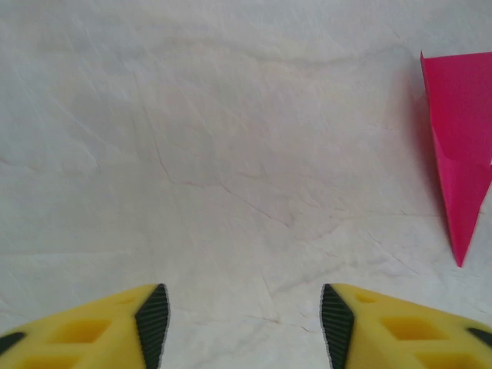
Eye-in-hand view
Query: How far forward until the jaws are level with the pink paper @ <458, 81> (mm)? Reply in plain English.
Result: The axial distance from the jaws to the pink paper @ <458, 81> is 222 millimeters.
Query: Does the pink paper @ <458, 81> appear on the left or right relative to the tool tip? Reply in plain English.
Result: Relative to my fingers, the pink paper @ <458, 81> is on my right.
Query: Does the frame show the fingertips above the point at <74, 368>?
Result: Yes.
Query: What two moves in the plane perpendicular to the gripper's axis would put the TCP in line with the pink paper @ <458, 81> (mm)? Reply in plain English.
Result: The in-plane displacement from the gripper axis to the pink paper @ <458, 81> amounts to 200 millimeters to the right and 38 millimeters up.
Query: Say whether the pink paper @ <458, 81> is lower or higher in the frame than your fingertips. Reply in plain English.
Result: The pink paper @ <458, 81> is higher in the frame.
